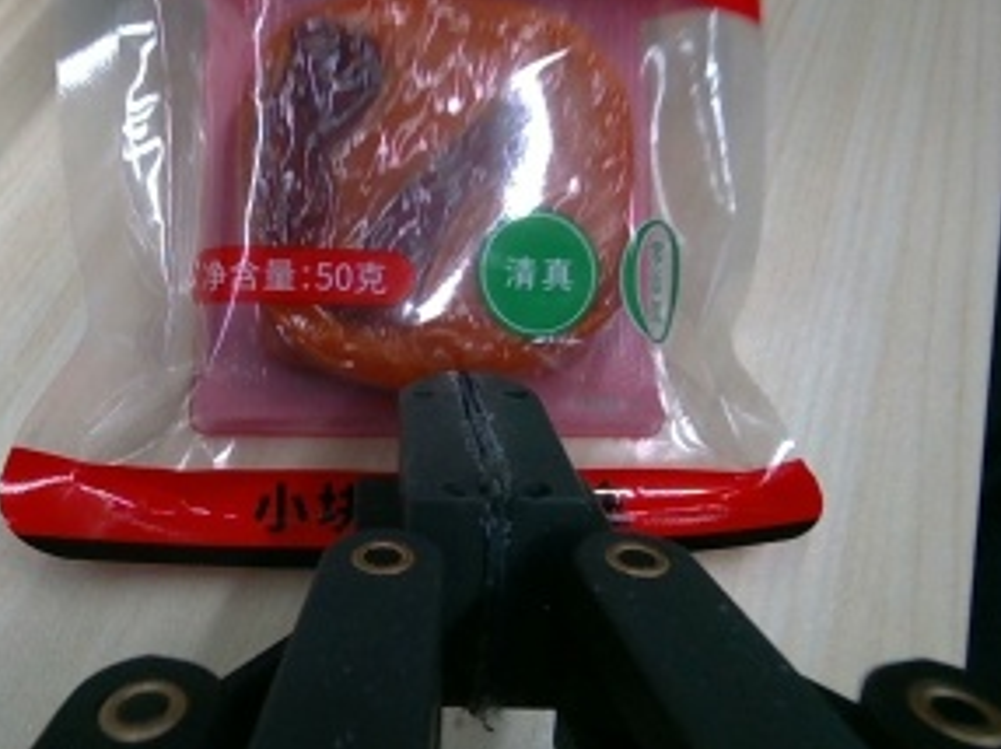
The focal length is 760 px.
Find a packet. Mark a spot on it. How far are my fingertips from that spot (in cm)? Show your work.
Where the fingertips would meet: pixel (460, 439), depth ≈ 11.4 cm
Packet: pixel (414, 166), depth ≈ 9.9 cm
Forward = object depth - fingertip depth = 9.9 - 11.4 = -1.5 cm
Right of the fingertips ≈ -0.7 cm
Down from the fingertips ≈ -3.7 cm
Straight-line distance = sqrt(forward^2 + right^2 + down^2) = sqrt((-1.5)^2 + (-0.7)^2 + (-3.7)^2) = 4.1 cm
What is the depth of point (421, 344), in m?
0.094
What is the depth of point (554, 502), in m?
0.072
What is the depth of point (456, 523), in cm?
7.2
